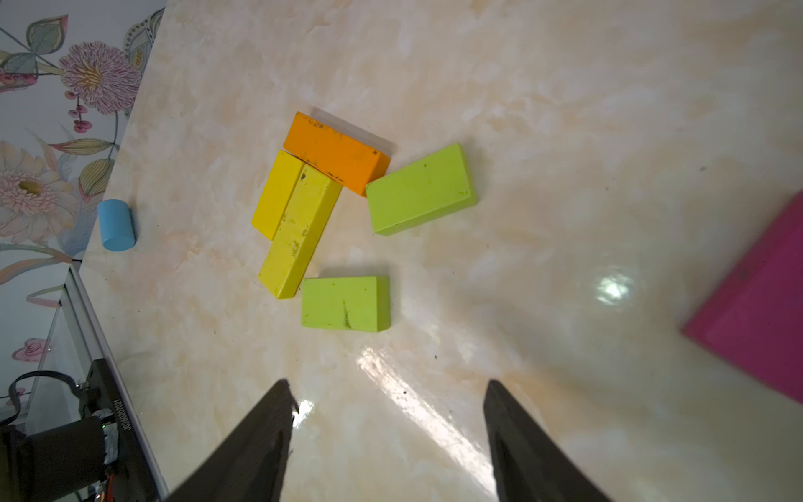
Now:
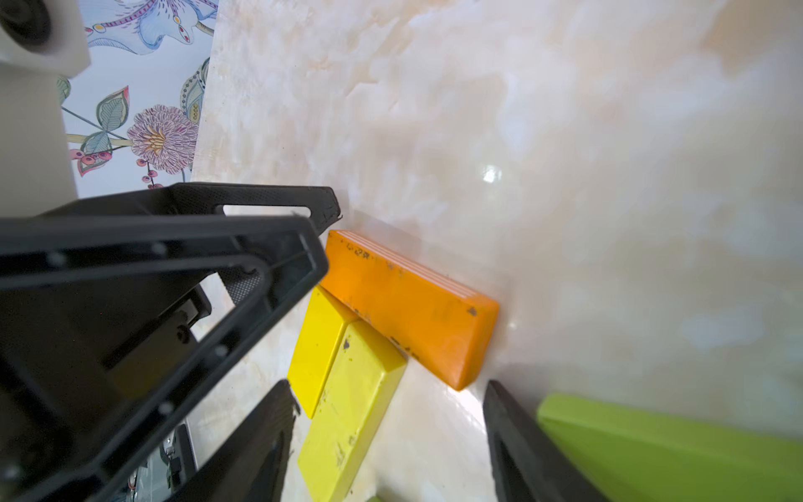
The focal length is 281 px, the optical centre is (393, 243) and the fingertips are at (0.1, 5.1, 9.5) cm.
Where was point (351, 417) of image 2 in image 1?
[305, 217]
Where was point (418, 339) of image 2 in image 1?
[344, 171]
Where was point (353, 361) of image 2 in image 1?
[308, 184]
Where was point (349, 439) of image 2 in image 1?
[303, 232]
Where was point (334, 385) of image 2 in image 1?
[293, 206]
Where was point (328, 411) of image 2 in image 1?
[286, 225]
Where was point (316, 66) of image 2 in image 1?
[283, 15]
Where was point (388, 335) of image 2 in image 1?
[327, 172]
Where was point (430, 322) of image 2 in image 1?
[351, 161]
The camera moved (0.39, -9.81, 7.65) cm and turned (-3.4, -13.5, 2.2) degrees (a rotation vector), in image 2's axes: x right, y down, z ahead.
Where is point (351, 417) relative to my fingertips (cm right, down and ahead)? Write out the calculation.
Same point in image 1: (305, 217)
Lens distortion: small
With the camera's turn undone = (305, 217) rotated by (3.4, 13.5, -2.2) degrees = (372, 204)
Shift in y = 204 - 417 = -213 px
Pixels from centre = 204 - 243 = -39 px
Depth = (focal length * move down - pixels from centre * move ahead) / shift = (281 * (-9.81) - (-39) * 7.65) / (-213) = (-2756.61 - (-298.35)) / (-213) = -2458.26 / (-213) = 11.5 cm
Right of the camera ≈ -1.7 cm
Down from the camera ≈ 6.6 cm
Offset = (right, down, depth) - fingertips = (-1.7, 6.6, 11.5) - (0.1, 5.1, 9.5) = (-1.8, 1.5, 2.0) cm
Between the fingers? no
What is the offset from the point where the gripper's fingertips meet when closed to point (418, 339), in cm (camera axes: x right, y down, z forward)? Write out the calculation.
Same point in image 1: (344, 171)
Lens distortion: small, but non-square pixels can throw off triangulation
Depth ≈ 10.1 cm
Right of the camera ≈ 0.9 cm
Down from the camera ≈ 3.2 cm
Offset = (right, down, depth) - fingertips = (0.9, 3.2, 10.1) - (0.1, 5.1, 9.5) = (0.8, -1.9, 0.6) cm
Between the fingers? maybe
